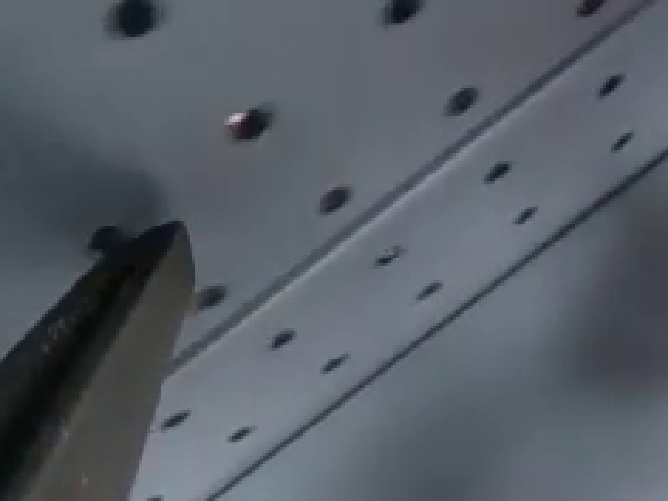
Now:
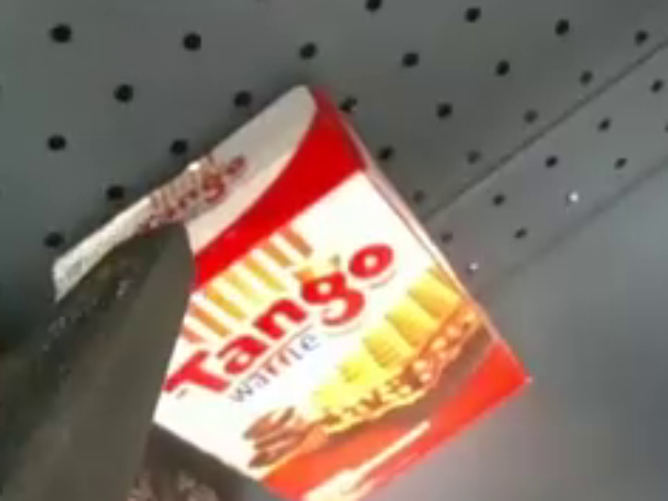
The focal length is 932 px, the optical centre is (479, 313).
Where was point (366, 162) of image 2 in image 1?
out of view
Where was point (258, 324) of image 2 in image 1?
out of view
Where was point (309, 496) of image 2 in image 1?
out of view
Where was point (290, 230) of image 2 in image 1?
out of view
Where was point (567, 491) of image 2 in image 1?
out of view
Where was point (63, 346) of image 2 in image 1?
on the gripper
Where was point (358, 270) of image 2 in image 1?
out of view
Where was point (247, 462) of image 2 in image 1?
out of view
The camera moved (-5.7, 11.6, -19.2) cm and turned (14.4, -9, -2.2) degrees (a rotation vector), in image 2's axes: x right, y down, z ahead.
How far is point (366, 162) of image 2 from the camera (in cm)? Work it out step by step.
Same point in image 1: out of view, so can't triangulate
Depth ≈ 25.8 cm
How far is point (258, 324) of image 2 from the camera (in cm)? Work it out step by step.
Same point in image 1: out of view, so can't triangulate
Depth ≈ 27.4 cm
